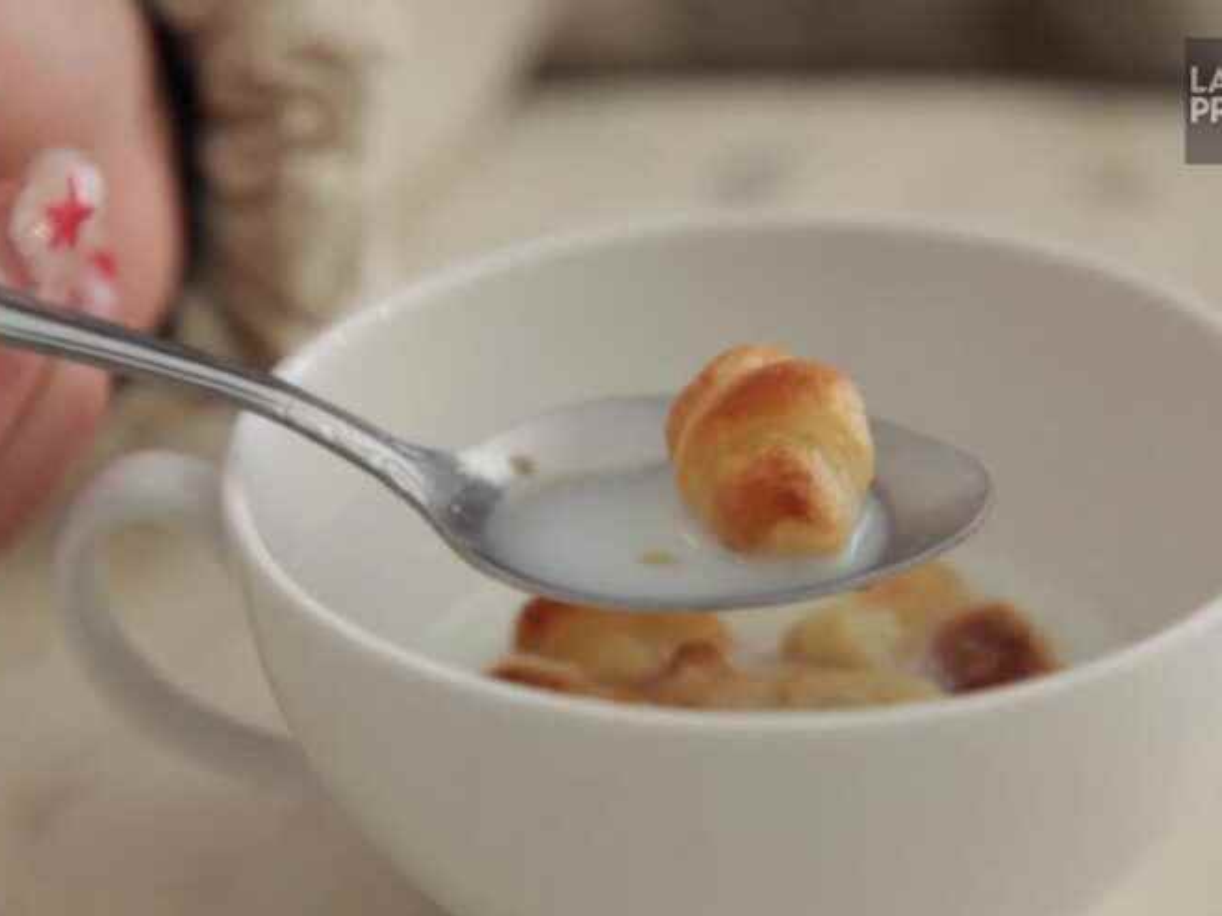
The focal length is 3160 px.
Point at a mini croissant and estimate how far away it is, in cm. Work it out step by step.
Pixel: (772, 451)
Opposite edges: (705, 369), (844, 544)
Span in the image = sqrt((844 - 705)^2 + (544 - 369)^2) = 223 px
Real span ≈ 2.6 cm
Distance = focal length * real span / span in the image = 3160 * 2.6 / 223 = 36.8 cm
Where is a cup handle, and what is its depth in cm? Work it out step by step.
Pixel: (112, 642)
Opposite edges: (104, 471), (216, 768)
Span in the image = sqrt((216 - 104)^2 + (768 - 471)^2) = 317 px
Real span ≈ 3.7 cm
Distance = focal length * real span / span in the image = 3160 * 3.7 / 317 = 36.9 cm
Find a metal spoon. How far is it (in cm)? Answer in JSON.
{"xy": [509, 458], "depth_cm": 40.4}
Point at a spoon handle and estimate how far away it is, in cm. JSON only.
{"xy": [182, 369], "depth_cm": 36.5}
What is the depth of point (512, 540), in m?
0.385
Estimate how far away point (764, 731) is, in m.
0.311
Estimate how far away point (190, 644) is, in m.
0.424
